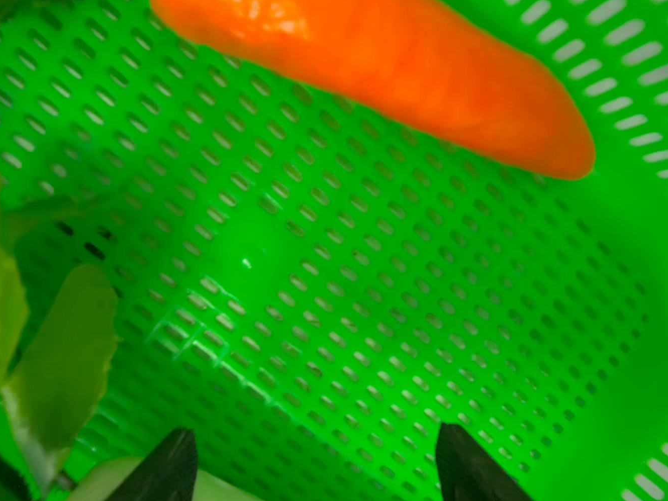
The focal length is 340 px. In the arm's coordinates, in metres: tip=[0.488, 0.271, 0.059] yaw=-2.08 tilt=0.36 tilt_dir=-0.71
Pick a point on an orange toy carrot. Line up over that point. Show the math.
Orange toy carrot: pixel (341, 22)
Spot straight below the gripper: (302, 380)
Offset right in the picture: about 0.010 m
Offset up in the picture: about 0.107 m
Picture right, in the arm's axes = (cos(yaw), sin(yaw)) = (cos(-2.08), sin(-2.08)) = (-0.487, -0.873)
Picture up, in the arm's axes = (-sin(yaw), cos(yaw)) = (0.873, -0.487)
Move = offset right * picture right + offset up * picture up = 0.010 * (-0.487, -0.873) + 0.107 * (0.873, -0.487) = (0.089, -0.061) m
Target = tip + move = (0.488, 0.271) + (0.089, -0.061) = (0.577, 0.210) m
Length of the move = sqrt(0.089^2 + (-0.061)^2) = 0.108 m
Lined up before the move (within 0.02 m)? 0.108 >= 0.02, so no
